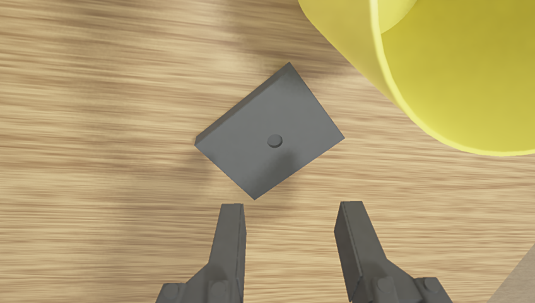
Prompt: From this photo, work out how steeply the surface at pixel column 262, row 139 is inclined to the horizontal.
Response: 0 deg

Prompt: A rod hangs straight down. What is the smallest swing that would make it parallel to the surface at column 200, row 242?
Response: 90 deg

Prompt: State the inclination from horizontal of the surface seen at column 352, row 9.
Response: 87 deg

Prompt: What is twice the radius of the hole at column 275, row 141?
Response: 1 cm

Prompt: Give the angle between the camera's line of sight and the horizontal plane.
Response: 59 deg

